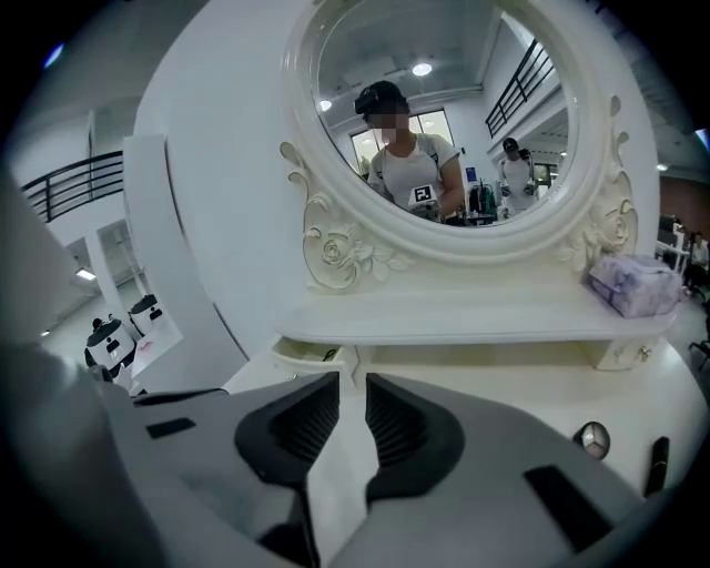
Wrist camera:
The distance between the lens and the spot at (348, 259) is 0.294 m.
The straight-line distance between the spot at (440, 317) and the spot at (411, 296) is 0.082 m.
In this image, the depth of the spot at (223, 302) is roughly 0.731 m.
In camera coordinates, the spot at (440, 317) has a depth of 0.208 m.
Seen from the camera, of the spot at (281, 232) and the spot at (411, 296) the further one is the spot at (281, 232).
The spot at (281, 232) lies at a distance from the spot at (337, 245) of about 0.201 m.
